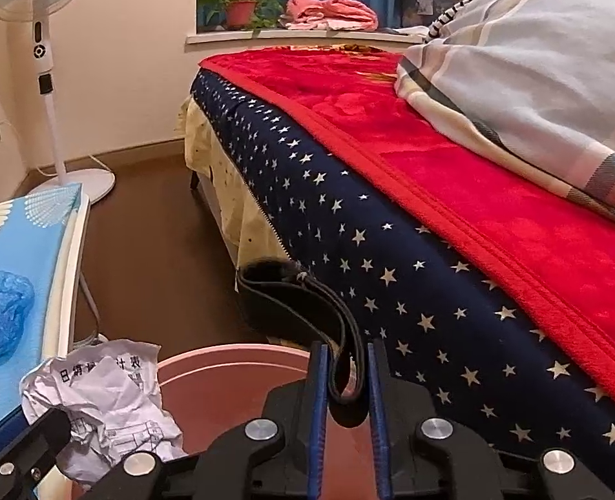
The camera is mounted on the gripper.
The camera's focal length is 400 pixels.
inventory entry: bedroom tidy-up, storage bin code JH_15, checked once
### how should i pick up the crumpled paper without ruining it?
pinch it gently by a thick fold and lift slowly so it doesn't tear.

### What's the depth to the surface at column 258, row 0 (cm)? No need to be exact. Format: JSON
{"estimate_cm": 159}

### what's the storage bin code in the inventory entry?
JH_15

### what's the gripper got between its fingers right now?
it's holding a folded black strap.

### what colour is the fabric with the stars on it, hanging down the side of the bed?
it's dark navy blue with pale stars.

